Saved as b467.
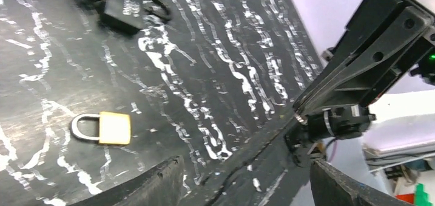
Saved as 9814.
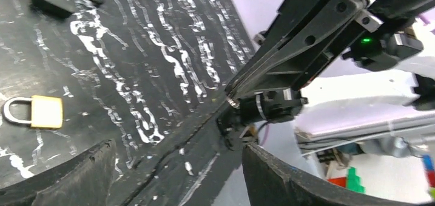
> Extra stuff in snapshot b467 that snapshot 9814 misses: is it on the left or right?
left
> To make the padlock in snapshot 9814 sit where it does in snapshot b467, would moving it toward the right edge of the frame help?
yes
